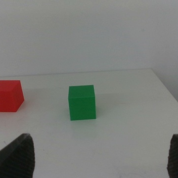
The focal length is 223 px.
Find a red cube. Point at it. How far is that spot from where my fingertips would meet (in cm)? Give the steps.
Where the fingertips would meet: pixel (103, 148), depth ≈ 11.9 cm
Red cube: pixel (5, 96), depth ≈ 46.3 cm
Ahead = object depth − fingertip depth = 46.3 − 11.9 = 34.4 cm
Right of the fingertips ≈ -18.2 cm
Down from the fingertips ≈ -1.6 cm
Straight-line distance = √(ahead² + right² + down²) = √(34.4² + (-18.2)² + (-1.6)²) = 39.0 cm
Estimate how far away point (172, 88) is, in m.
0.715
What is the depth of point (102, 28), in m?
0.608
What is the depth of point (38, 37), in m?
0.609
